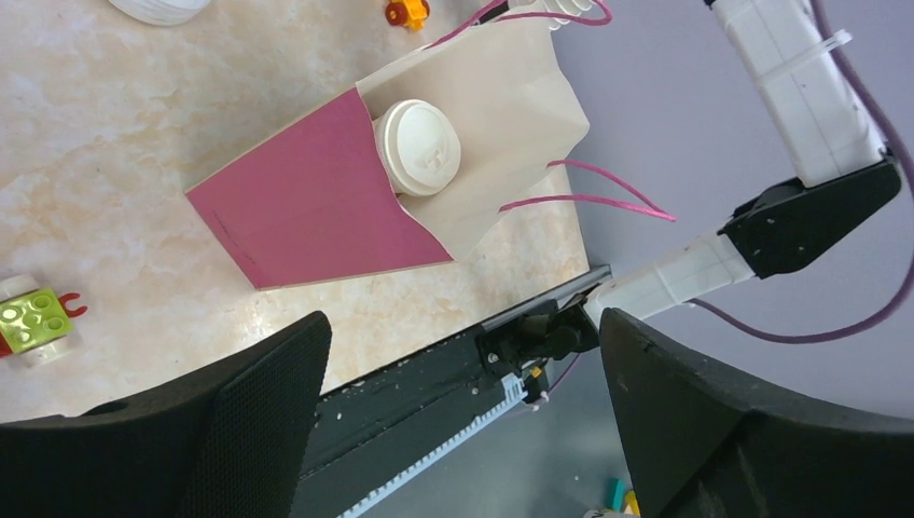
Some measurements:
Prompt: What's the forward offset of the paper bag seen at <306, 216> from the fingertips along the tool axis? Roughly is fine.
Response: About 141 mm along the axis.

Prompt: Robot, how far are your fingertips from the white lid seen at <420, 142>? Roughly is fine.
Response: I'd put it at 306 mm.

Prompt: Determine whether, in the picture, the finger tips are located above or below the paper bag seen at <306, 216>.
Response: The finger tips appear below the paper bag seen at <306, 216> in the picture.

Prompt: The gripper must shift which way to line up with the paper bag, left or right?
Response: Looks like left.

